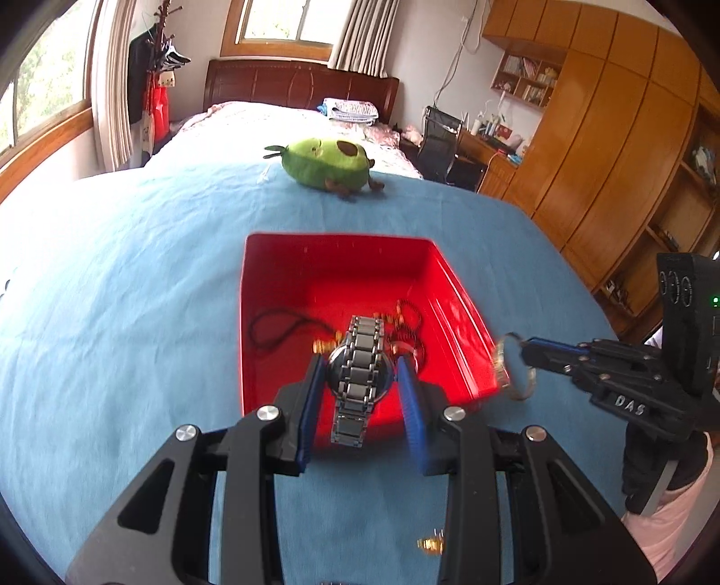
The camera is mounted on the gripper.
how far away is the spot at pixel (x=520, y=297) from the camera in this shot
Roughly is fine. 459 millimeters
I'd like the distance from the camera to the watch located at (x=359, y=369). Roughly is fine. 110 millimeters
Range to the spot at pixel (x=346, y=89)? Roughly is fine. 2050 millimeters
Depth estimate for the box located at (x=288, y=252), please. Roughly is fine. 331 millimeters
